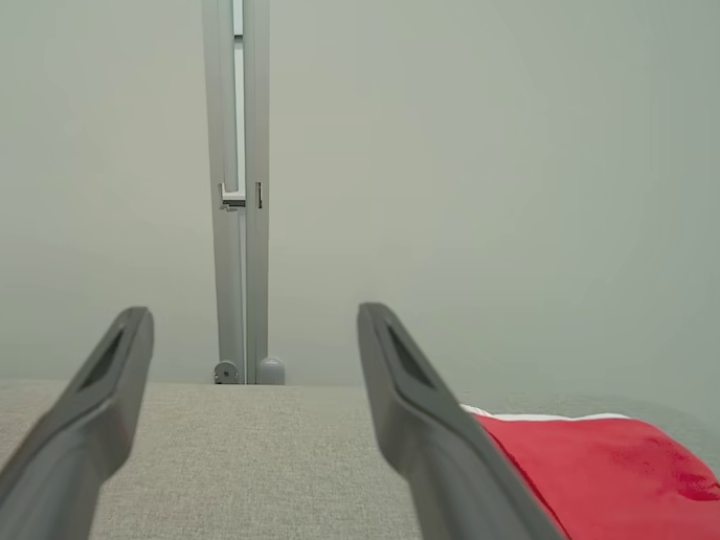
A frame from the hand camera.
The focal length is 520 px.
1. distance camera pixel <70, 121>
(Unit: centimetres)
About 61.1 cm
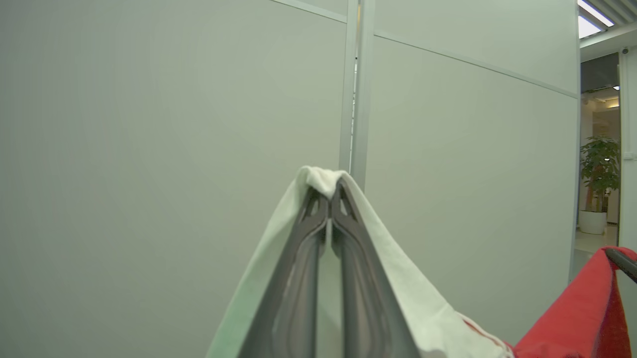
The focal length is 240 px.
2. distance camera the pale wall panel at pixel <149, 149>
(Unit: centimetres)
About 44.5 cm
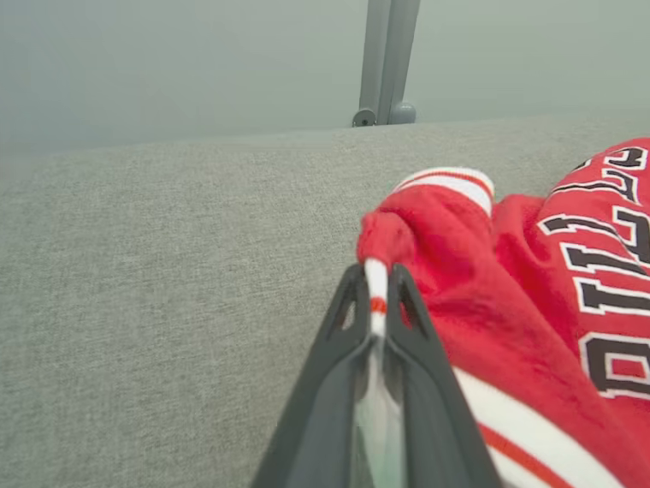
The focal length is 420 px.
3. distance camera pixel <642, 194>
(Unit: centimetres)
About 18.7 cm
